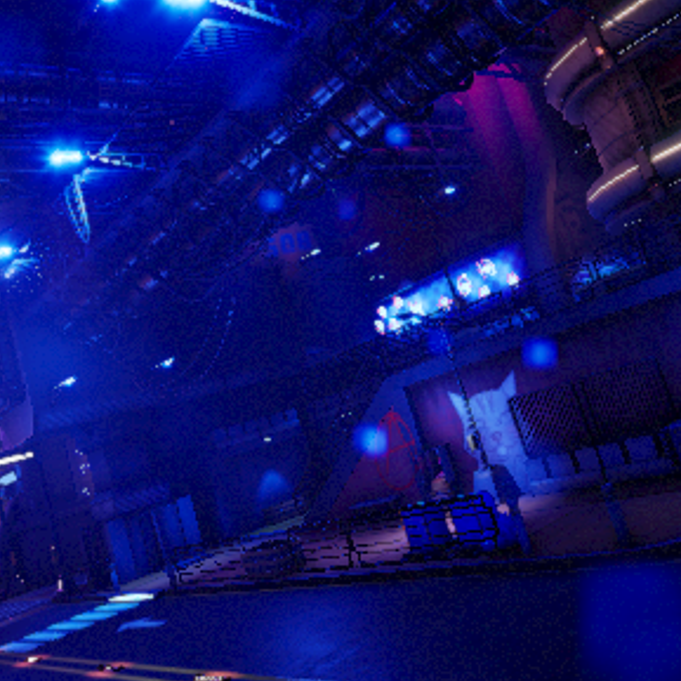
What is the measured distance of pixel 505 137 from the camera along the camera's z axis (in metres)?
39.3

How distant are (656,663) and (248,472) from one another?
1238 inches

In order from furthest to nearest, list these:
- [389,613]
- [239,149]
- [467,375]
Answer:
1. [467,375]
2. [239,149]
3. [389,613]

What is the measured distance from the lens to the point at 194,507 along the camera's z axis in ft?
127

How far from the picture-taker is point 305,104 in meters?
18.5

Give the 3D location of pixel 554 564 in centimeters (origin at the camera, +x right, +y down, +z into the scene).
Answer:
(402, 406, 1423)

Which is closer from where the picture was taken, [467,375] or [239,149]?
[239,149]

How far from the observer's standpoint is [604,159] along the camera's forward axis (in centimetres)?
2596

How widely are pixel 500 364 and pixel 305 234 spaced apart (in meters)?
27.3

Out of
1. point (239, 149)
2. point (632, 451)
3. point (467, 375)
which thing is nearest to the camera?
point (632, 451)

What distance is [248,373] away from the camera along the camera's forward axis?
41.9 metres

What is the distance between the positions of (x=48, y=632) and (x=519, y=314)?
65.5 ft

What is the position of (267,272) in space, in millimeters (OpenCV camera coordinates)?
(-4039, -4114, 43150)

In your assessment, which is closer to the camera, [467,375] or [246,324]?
[467,375]

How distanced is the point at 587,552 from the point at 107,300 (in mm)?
22988

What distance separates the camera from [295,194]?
69.6ft

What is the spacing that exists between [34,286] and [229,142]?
13.8 m

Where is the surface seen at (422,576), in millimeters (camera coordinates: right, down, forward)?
(1879, 5078, 17123)

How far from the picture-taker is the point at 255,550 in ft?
76.8

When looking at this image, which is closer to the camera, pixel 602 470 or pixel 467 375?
pixel 602 470

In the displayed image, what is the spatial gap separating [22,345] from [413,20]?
24837 mm

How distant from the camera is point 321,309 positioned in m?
44.1

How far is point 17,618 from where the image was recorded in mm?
36375
